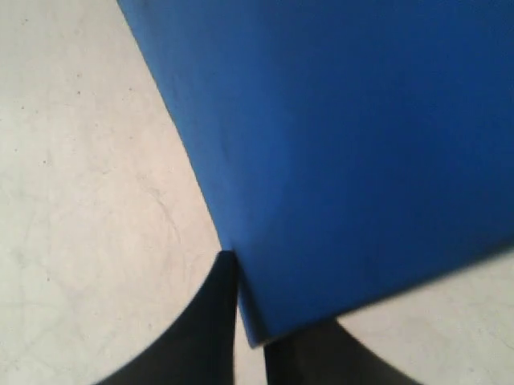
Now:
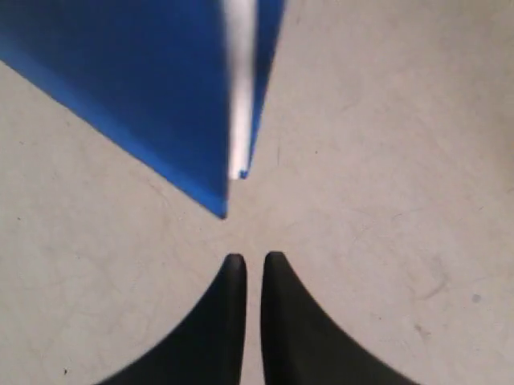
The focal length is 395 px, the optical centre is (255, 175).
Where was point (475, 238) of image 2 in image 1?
out of view
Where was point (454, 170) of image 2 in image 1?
out of view
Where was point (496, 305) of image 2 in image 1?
out of view
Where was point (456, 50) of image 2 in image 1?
out of view
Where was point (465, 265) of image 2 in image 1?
out of view
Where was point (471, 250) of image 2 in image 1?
out of view
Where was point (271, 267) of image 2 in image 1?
on the gripper
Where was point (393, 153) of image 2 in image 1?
out of view
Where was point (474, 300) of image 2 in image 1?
out of view
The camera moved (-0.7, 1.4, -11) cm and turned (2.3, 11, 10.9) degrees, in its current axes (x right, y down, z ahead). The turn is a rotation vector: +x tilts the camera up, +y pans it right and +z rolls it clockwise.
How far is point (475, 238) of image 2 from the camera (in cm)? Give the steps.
Same point in image 1: out of view, so can't triangulate
Depth ≈ 22.5 cm
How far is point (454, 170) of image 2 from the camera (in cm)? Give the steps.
Same point in image 1: out of view, so can't triangulate
Depth ≈ 22.9 cm
